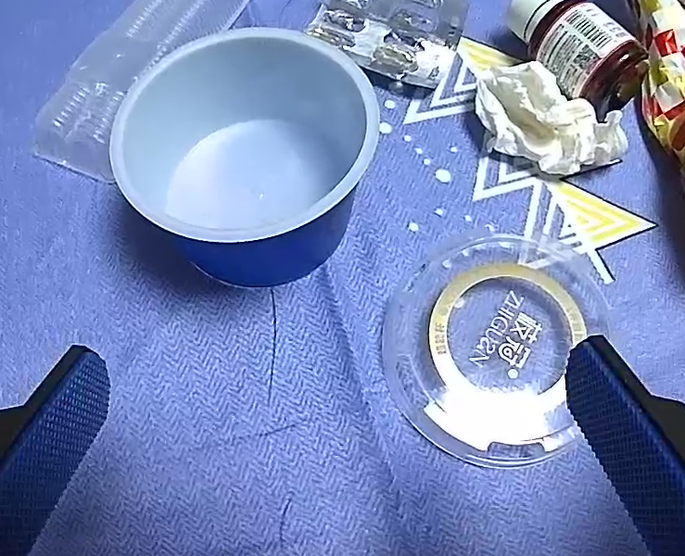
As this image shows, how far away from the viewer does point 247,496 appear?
0.173 meters

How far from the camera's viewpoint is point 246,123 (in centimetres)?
22.1

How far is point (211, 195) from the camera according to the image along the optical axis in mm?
213

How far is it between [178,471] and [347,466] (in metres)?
0.054

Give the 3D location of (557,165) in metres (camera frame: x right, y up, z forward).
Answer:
(0.090, 0.044, 0.221)

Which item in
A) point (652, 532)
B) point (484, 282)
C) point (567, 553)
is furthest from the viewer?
point (484, 282)

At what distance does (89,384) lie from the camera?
0.351 feet

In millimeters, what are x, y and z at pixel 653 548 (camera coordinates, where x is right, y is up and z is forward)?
(49, -46, 75)

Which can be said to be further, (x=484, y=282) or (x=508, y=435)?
(x=484, y=282)

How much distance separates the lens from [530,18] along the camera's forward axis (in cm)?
23.6

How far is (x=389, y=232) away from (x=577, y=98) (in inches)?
4.01

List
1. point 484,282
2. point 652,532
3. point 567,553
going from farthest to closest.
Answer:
point 484,282 > point 567,553 > point 652,532

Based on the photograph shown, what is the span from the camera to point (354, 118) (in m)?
0.184

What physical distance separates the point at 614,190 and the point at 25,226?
25.2 cm

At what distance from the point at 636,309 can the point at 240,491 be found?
0.525 ft

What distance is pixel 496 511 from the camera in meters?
0.172

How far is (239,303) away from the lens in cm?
20.1

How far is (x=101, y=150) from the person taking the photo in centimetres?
21.1

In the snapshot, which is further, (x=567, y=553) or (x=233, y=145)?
(x=233, y=145)

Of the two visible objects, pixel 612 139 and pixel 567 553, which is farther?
pixel 612 139

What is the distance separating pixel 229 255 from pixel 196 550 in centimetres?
9.6

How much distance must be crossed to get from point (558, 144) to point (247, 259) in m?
0.139

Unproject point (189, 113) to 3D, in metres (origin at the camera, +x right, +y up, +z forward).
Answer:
(-0.058, 0.061, 0.204)
